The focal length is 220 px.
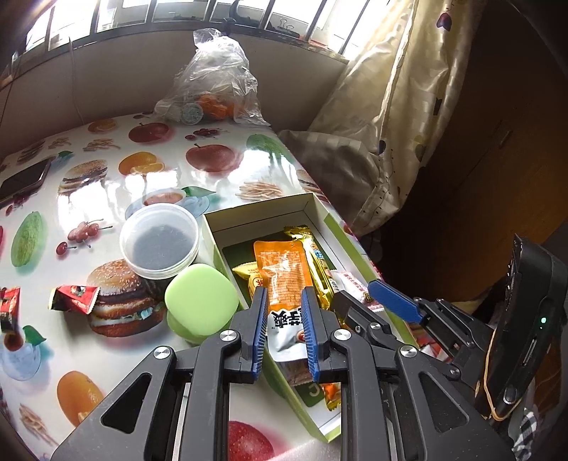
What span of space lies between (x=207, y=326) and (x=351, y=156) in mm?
570

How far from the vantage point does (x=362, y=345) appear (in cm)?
7.1

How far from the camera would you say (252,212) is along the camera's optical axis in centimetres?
24.8

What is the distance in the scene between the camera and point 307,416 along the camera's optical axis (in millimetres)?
128

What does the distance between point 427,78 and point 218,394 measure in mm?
707

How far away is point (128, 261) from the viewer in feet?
0.44

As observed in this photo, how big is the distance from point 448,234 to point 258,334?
896 millimetres

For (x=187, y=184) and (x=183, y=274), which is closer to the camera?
(x=183, y=274)

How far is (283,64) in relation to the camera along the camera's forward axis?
17.99 inches

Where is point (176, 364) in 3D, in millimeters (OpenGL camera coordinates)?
(-40, -47, -65)

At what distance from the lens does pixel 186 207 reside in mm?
252

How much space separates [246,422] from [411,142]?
0.68m

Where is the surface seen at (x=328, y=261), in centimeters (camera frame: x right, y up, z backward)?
(5.7, -2.8, -26.6)

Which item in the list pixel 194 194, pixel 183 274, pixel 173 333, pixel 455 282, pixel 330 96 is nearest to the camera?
pixel 183 274

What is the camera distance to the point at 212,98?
1.132 feet

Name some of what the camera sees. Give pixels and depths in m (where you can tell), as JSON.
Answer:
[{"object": "table", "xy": [106, 170], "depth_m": 0.242}, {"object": "tub", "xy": [159, 241], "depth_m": 0.152}, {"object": "orange pouch", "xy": [284, 273], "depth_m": 0.208}, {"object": "red wrapper", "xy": [72, 300]}, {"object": "green case", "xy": [200, 301], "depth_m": 0.134}, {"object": "box", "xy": [321, 212], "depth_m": 0.278}]

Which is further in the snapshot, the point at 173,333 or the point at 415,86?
the point at 415,86

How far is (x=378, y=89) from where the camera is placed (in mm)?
513
